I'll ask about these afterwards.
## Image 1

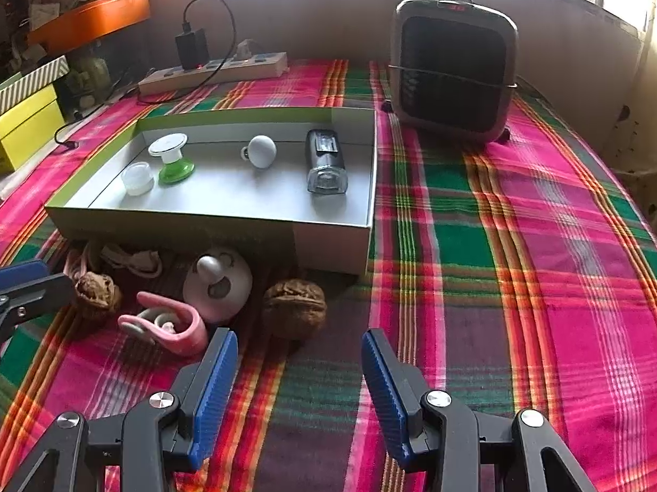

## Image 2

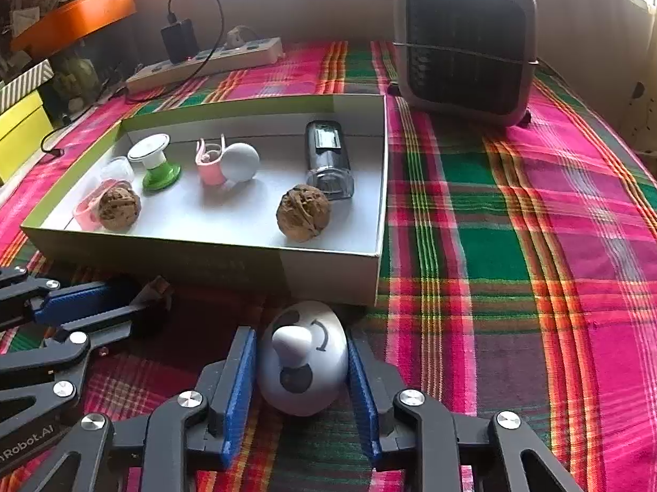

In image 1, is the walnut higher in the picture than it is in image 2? No.
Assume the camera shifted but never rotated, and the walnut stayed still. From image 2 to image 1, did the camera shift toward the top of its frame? Yes.
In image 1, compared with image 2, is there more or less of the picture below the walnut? Less.
